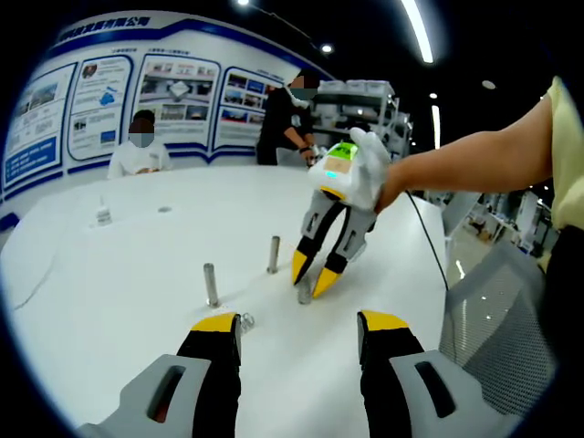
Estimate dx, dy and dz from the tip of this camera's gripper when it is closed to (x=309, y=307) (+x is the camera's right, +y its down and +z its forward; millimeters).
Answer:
(15, 49, 118)

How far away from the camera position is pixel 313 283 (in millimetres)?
279

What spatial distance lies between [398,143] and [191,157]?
315.4 centimetres

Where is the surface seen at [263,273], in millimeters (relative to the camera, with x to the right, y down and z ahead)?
(-49, 74, 281)

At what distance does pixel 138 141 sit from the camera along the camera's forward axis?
105.7cm

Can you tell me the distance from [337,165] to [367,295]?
203 millimetres

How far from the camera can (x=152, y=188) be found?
550 mm

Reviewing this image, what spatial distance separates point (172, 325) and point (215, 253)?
156 mm

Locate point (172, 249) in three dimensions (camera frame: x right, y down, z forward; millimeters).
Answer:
(-212, 44, 283)

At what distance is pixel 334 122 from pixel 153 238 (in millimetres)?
2643

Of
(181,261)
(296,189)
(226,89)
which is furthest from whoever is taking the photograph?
(226,89)

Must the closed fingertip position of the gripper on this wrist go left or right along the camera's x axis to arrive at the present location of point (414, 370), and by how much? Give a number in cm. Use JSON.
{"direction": "right", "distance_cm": 3.9}

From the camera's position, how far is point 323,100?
8.521 feet

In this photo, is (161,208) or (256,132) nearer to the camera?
(161,208)

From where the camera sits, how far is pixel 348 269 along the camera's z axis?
0.325 m

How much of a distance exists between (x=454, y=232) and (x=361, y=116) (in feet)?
9.391

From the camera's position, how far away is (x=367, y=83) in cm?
186.7

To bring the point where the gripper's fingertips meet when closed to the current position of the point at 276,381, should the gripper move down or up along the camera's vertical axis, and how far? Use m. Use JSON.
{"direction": "down", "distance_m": 0.087}

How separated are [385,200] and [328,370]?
0.210 metres

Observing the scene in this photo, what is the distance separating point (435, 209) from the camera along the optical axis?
1105 mm

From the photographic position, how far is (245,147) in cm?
242.1

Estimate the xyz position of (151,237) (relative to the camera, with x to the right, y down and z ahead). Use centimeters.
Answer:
(-27.7, 2.7, 29.5)

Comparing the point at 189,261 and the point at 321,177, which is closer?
the point at 321,177

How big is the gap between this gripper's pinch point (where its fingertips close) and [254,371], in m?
0.094

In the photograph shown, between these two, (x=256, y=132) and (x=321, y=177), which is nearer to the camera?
(x=321, y=177)

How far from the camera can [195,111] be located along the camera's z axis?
66.72 inches

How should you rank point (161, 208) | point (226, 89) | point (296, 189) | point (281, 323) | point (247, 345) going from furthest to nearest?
point (226, 89) → point (296, 189) → point (161, 208) → point (281, 323) → point (247, 345)
